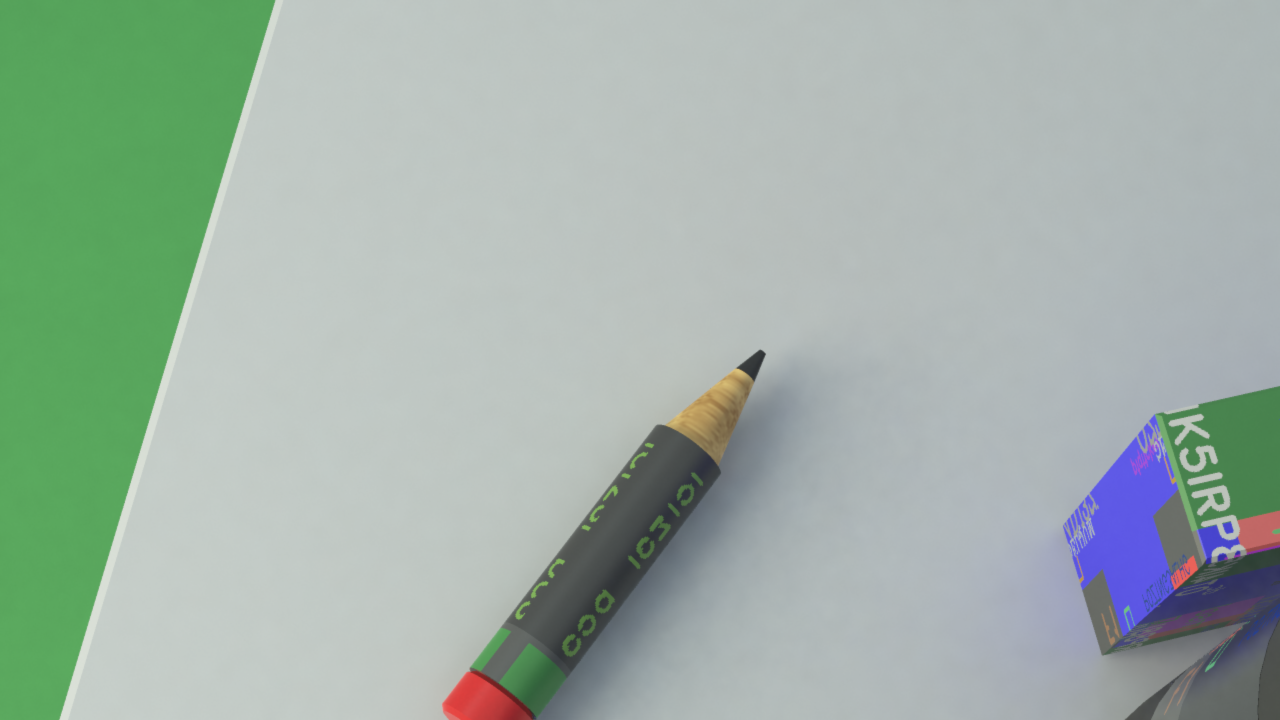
the marker at 603,559 depth from viewpoint	0.461m
the surface at 919,418 z-depth	0.489m
the surface at 102,540 depth value	1.281m
farther target (the surface at 1261,562, the surface at 403,128)	The surface at 403,128
the surface at 931,412 z distance from camera	0.490m
